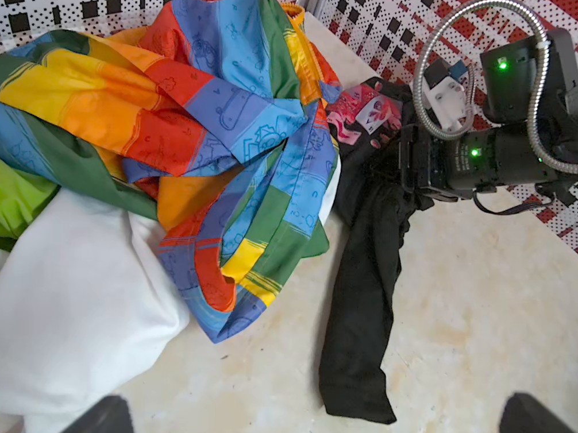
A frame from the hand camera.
Going by the picture, should the white cloth at [41, 324] be shifted left or right to make it less off-centre?

Right.

Measured horizontally, which side edge of the photo is a shorter distance from the white cloth at [41, 324]: left or right?

Left.

